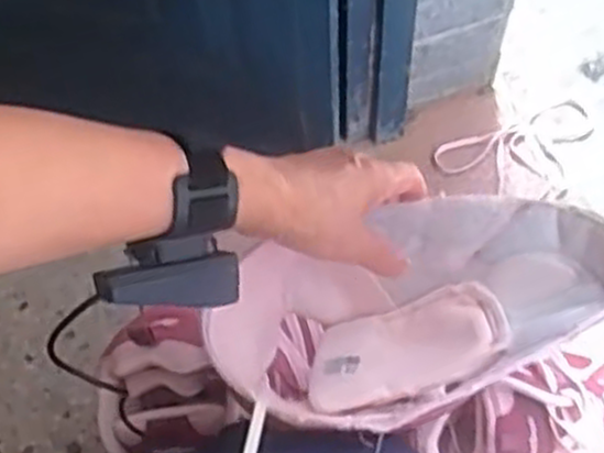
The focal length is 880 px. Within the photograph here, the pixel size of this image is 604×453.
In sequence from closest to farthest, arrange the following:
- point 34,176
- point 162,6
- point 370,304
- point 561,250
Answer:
point 34,176 → point 561,250 → point 370,304 → point 162,6

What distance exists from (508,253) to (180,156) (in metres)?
0.22

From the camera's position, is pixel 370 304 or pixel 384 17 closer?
pixel 370 304

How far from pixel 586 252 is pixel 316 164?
0.17 metres

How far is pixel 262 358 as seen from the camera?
1.902 ft

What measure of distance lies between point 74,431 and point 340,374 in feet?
1.53

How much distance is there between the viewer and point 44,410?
0.93 meters

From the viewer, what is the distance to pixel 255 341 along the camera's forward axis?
577 mm

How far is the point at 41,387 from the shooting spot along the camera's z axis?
3.085 feet

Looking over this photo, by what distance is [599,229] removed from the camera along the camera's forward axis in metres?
0.51

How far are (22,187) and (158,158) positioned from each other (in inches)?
2.66

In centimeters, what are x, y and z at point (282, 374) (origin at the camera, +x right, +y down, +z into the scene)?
(-1.5, 11.1, 65.8)

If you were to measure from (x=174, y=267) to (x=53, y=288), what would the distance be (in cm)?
59.3

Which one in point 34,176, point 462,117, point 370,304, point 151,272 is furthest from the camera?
point 462,117

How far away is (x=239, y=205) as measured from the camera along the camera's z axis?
43.5 cm

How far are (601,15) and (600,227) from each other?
2.787 feet

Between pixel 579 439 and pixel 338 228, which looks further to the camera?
pixel 579 439

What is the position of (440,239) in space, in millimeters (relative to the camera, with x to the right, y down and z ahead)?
(86, 8, 545)

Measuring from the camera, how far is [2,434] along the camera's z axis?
0.92 m

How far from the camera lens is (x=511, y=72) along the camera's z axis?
1.18 meters

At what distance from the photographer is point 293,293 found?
1.924 feet

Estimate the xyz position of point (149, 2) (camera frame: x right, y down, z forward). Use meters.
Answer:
(-0.150, -0.219, 0.859)

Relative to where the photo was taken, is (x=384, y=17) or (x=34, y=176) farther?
(x=384, y=17)
